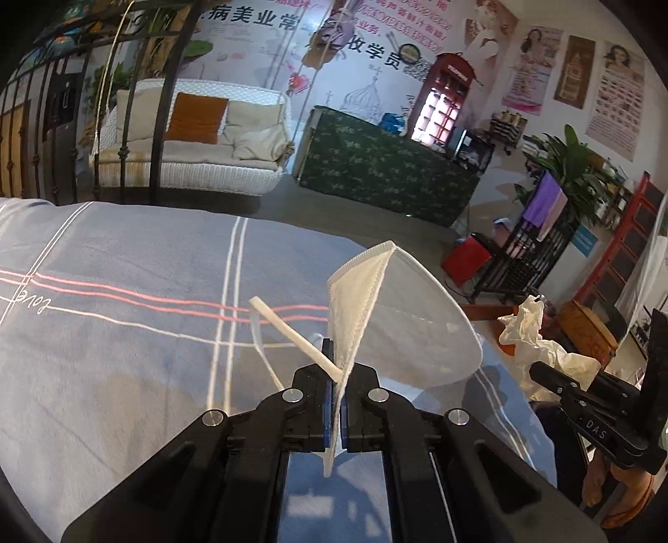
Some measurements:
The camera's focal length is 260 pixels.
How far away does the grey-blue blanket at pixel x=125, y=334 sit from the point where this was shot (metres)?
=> About 0.17m.
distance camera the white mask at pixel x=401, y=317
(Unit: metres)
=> About 0.14m.
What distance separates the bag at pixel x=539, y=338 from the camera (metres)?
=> About 0.17m.
